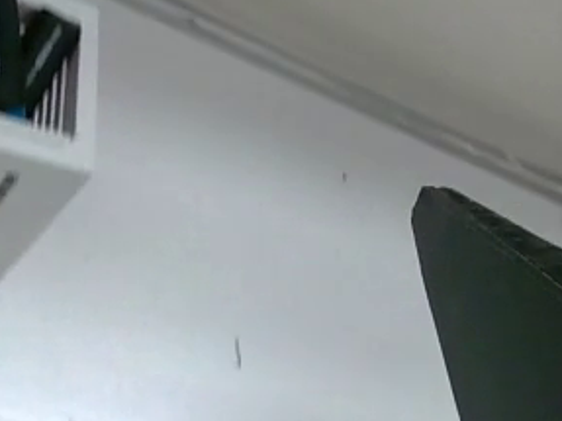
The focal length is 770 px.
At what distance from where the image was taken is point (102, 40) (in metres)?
0.568

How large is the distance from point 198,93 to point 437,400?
0.297m

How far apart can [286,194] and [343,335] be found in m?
0.116

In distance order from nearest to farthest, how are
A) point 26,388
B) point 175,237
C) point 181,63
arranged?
1. point 26,388
2. point 175,237
3. point 181,63

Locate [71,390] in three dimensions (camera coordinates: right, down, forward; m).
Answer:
(-0.117, 0.100, 0.432)

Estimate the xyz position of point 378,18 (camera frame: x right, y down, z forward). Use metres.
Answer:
(0.089, -0.175, 0.692)

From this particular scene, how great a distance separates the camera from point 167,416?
463mm

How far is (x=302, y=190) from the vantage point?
62.8 centimetres

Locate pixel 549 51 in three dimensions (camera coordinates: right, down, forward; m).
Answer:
(0.251, -0.150, 0.730)

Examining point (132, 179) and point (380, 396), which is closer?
point (132, 179)

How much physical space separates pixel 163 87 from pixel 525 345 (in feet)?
1.673

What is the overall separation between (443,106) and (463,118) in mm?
30

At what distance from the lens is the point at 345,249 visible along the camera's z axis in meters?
0.626

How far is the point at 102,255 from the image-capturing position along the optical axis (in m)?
0.484

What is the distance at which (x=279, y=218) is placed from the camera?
1.960 ft

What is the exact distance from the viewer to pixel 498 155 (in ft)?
2.782

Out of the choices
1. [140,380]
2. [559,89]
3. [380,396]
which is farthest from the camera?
[559,89]

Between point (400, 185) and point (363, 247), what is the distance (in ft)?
0.328

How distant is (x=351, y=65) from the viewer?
0.743 meters

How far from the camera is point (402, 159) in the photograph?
737 mm

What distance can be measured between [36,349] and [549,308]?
1.246ft

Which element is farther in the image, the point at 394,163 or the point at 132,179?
the point at 394,163
